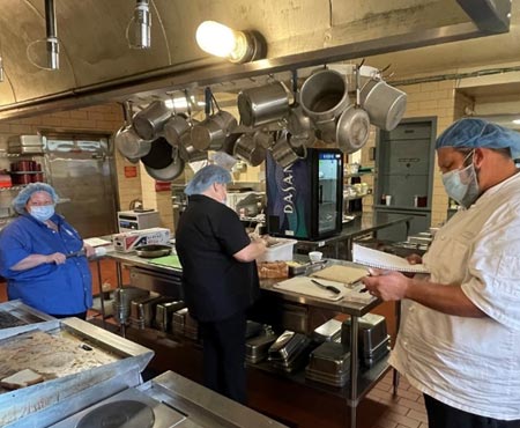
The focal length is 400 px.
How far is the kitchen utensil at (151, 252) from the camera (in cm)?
297.3
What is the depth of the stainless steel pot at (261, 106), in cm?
187.0
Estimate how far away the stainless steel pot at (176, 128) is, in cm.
232.0
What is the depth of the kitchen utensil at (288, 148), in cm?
245.1
